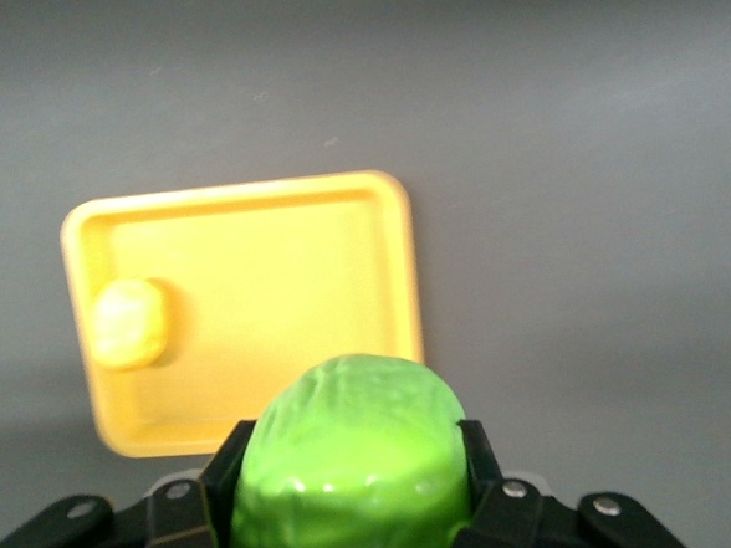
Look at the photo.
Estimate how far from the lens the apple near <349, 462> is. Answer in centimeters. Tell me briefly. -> Roughly 11.1 centimetres from the viewpoint.
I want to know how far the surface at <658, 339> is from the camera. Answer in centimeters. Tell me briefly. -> Approximately 47.1 centimetres.
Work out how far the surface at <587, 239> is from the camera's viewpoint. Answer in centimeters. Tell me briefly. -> It's about 46.4 centimetres away.
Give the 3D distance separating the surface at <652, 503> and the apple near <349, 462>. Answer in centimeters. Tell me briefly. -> Best guess: 53.0 centimetres.
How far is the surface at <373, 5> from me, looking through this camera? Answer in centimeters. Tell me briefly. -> Roughly 45.1 centimetres.
